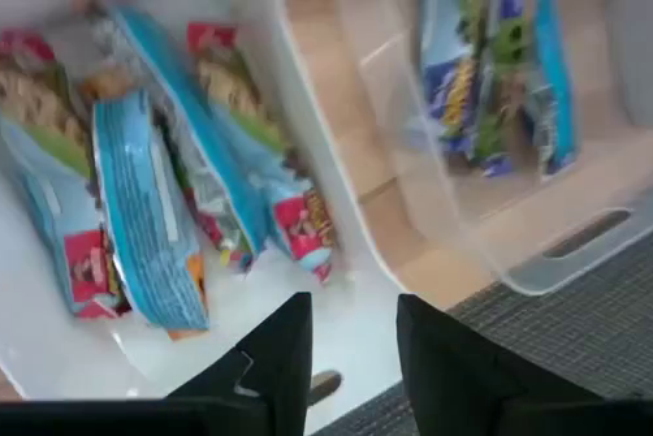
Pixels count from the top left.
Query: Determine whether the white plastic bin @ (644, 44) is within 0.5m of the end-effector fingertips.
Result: yep
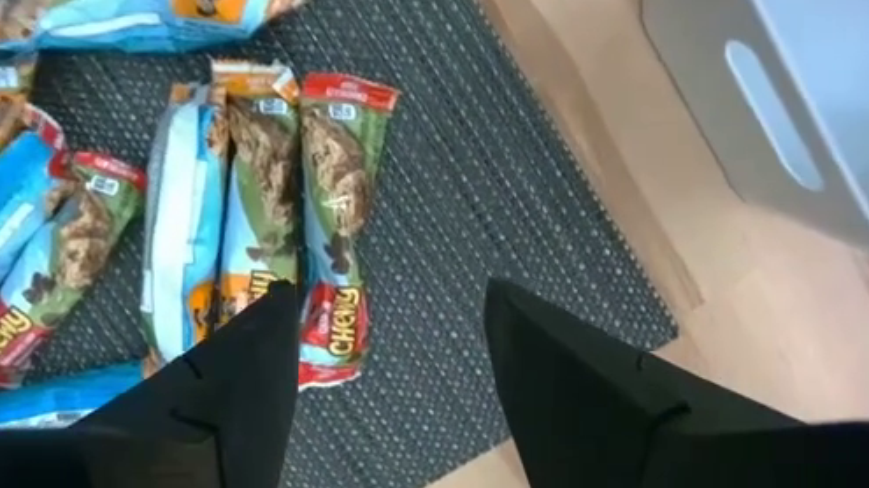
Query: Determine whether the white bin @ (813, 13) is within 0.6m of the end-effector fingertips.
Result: yep
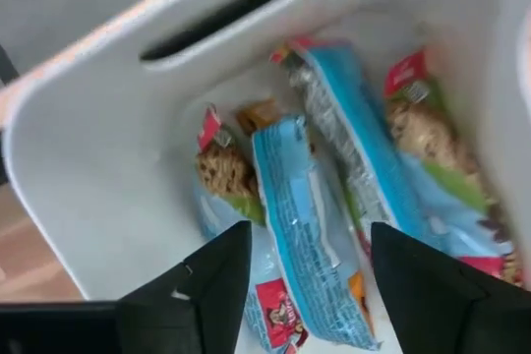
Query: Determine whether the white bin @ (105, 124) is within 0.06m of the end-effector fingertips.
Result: nope
